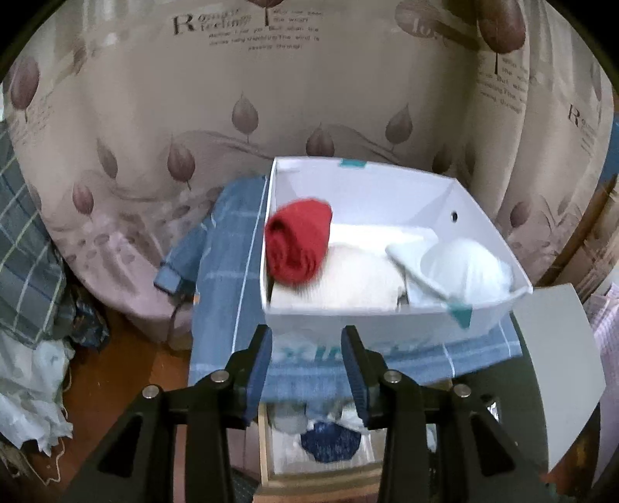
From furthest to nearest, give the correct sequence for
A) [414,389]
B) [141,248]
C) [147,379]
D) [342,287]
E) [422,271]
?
[147,379] > [141,248] > [422,271] > [342,287] > [414,389]

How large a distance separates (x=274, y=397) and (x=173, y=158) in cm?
44.6

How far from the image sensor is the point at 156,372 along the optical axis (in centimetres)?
62.3

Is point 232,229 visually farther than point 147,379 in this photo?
No

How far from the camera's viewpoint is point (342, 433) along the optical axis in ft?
1.113

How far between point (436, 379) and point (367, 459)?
0.257 meters

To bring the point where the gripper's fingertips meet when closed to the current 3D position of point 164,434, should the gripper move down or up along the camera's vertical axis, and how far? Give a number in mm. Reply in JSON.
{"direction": "down", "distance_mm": 19}

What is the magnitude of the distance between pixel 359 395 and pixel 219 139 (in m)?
0.484

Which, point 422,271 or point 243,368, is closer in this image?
point 243,368

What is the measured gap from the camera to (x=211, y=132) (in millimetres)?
387

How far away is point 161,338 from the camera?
0.577 m

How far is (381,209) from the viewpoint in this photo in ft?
1.196

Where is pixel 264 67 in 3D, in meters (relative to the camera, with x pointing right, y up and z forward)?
(-0.070, 0.332, 0.290)

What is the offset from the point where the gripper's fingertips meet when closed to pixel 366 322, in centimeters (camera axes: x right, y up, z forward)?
(4.8, -0.9, 4.6)

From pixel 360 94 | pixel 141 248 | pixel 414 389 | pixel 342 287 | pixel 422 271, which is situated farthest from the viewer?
pixel 141 248

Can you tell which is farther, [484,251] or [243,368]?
[484,251]

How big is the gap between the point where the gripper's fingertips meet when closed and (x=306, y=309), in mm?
32

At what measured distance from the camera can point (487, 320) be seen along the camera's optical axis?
205mm

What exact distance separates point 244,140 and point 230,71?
154mm

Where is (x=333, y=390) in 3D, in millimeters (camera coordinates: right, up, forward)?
(28, -126, 216)

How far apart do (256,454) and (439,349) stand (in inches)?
23.03

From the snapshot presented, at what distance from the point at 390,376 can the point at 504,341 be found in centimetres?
33.5

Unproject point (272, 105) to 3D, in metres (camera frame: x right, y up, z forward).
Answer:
(-0.059, 0.290, 0.358)

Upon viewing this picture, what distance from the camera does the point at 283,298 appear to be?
0.197 meters

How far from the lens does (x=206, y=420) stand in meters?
0.055

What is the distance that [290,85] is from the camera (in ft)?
1.060

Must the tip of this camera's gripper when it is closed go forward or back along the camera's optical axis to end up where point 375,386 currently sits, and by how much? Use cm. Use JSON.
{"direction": "back", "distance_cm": 5.8}
